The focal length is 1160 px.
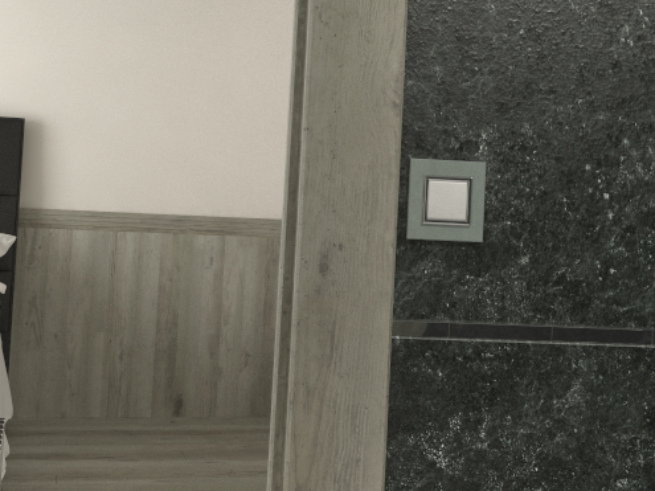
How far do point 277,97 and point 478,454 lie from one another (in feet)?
16.6

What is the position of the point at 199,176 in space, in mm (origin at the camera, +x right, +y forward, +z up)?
(-733, 6667, 398)

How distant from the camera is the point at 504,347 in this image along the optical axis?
1.87 meters

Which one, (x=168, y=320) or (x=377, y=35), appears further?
(x=168, y=320)

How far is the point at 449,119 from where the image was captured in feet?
6.05

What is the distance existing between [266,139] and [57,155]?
1.18 m

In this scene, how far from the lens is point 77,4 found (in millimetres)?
6457

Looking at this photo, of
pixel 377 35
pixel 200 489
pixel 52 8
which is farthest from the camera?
pixel 52 8

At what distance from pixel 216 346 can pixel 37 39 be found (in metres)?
1.99

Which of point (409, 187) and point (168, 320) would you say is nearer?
point (409, 187)

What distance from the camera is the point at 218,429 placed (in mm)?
6402

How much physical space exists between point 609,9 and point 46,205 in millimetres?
5041

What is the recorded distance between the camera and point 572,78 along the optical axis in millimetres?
1854

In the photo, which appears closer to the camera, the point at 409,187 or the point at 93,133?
the point at 409,187

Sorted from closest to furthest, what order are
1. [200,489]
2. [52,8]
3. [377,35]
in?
[377,35] → [200,489] → [52,8]

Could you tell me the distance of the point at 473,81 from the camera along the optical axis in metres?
1.84

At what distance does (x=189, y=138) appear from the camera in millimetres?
6644

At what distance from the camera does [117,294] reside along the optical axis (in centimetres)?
659

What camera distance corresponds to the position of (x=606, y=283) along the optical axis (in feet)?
6.14

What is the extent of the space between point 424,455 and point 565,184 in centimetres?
49

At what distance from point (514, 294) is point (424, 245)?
0.55 ft

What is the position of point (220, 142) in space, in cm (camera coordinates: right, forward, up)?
(-62, 669, 60)

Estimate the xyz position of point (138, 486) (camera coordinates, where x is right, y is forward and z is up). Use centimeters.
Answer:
(-81, 511, -102)
